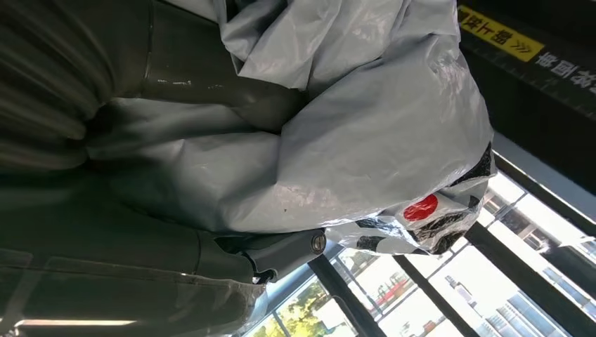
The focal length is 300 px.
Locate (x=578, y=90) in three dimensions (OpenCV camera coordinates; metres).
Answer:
(0.237, -0.069, 0.253)

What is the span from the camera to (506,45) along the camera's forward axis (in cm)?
28.5

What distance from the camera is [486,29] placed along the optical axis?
0.297 metres

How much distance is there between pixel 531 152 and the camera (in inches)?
9.88

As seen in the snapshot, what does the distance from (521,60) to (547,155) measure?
3.74 inches

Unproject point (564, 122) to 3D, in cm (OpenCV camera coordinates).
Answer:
(22.2, -4.2, 24.9)

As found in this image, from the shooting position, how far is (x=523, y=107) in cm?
26.3

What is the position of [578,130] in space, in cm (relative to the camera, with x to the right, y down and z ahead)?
(22.9, -3.4, 24.4)

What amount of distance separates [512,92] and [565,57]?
0.051 m

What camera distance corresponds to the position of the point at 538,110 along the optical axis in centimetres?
25.8

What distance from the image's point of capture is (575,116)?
9.75 inches

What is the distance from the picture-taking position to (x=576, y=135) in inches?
9.57

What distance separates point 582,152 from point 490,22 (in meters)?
0.150

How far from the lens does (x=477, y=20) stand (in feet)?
0.997

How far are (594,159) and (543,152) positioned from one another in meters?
0.032

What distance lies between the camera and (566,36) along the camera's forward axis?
0.269 meters
